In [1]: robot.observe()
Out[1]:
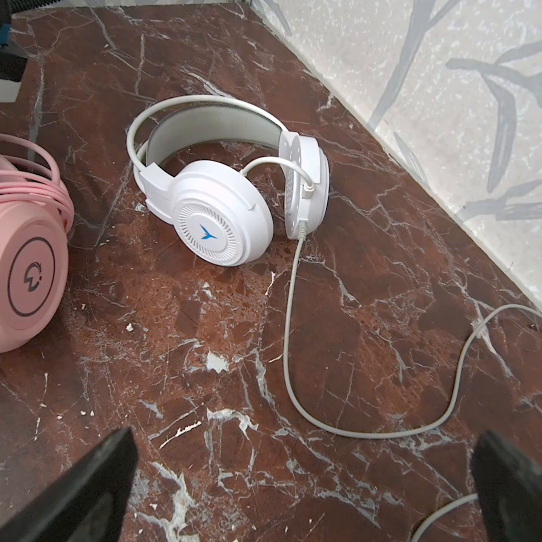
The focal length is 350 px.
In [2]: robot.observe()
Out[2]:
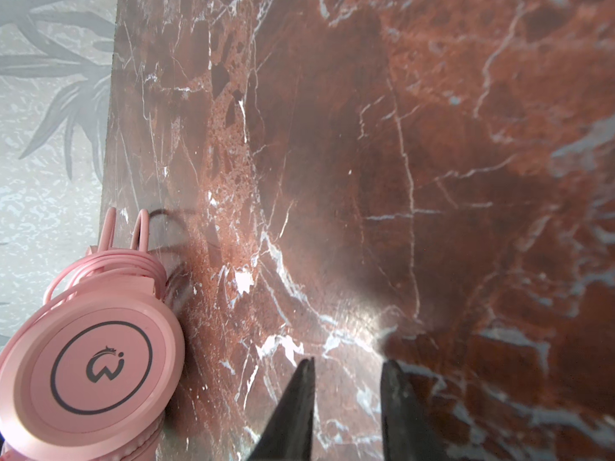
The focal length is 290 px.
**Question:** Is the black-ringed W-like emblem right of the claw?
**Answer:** no

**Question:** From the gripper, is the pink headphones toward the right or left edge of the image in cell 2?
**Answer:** left

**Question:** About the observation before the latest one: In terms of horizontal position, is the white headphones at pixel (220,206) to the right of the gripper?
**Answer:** no

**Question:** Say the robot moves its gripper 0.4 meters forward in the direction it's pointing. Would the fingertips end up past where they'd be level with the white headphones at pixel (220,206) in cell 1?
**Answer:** yes

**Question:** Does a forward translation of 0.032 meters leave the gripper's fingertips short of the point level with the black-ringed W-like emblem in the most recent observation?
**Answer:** yes

